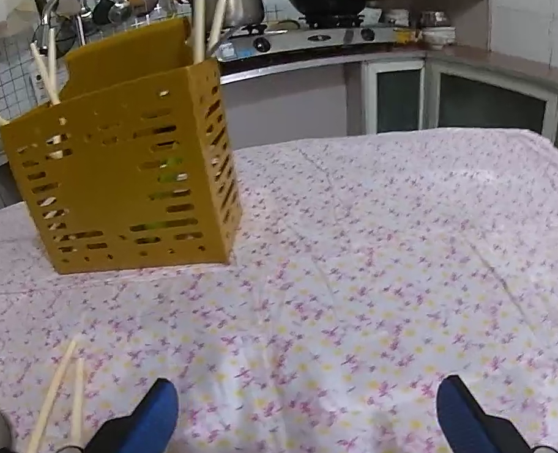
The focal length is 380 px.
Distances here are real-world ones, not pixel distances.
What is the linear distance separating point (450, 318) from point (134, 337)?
17.7cm

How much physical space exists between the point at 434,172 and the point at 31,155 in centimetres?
33.4

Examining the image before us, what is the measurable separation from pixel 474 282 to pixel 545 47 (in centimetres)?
174.1

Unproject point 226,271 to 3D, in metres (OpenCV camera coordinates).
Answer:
(-0.034, 0.029, 0.244)

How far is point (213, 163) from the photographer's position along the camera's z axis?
245 mm

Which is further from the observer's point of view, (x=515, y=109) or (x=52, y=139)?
(x=515, y=109)

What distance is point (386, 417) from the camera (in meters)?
0.140

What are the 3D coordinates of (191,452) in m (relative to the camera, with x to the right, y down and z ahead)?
(-0.039, 0.095, 0.137)

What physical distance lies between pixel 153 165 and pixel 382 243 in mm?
156

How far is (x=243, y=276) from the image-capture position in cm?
23.5

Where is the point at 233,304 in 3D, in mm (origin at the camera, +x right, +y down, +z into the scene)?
(-27, 45, 214)

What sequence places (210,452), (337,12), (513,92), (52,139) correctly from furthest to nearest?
1. (337,12)
2. (513,92)
3. (52,139)
4. (210,452)

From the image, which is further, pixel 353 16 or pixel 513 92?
pixel 353 16

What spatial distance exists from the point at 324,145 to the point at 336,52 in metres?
0.902

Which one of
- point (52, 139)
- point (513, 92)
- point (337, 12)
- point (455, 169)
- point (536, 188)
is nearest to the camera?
point (52, 139)

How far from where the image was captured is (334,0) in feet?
3.976

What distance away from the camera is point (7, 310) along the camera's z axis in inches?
9.31

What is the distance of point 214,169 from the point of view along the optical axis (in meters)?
0.238

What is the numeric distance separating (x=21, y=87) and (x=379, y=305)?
4.971 feet

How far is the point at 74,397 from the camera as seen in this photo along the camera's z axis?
0.546 ft

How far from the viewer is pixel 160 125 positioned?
8.26 inches

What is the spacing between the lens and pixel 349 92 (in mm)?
1266

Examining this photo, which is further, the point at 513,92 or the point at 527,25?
the point at 527,25
